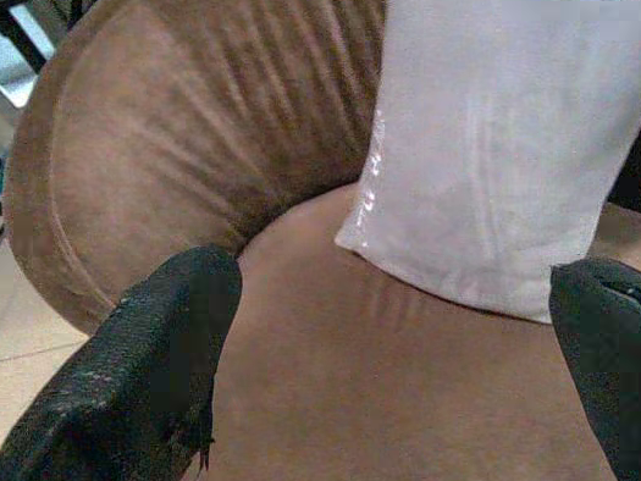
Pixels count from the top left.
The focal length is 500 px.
Query: which is nearer, point [635, 256] or point [558, 235]
Tell me briefly.
Result: Point [558, 235] sits closer.
Query: Is point [414, 258] out past 70 centimeters from the camera? Answer yes or no.
Result: no
Query: Could you estimate how far point [73, 363] is from the camera? Tell me briefly.
Result: Maybe 6.7 centimeters.
Query: Point [73, 363] from point [575, 165], distance? Tell me briefly.
Result: Close to 43.4 centimeters.
Query: does point [106, 232] sit closer to the lens than point [575, 165] does
Answer yes or no.
Result: no
Query: How far back from the lens is point [90, 123]? Tell me briefly.
Result: 60.2 centimeters or so.
Query: Could you work out the distance between point [558, 235] and point [90, 123]? Tell me briefly.
Result: Estimated: 53.2 centimeters.
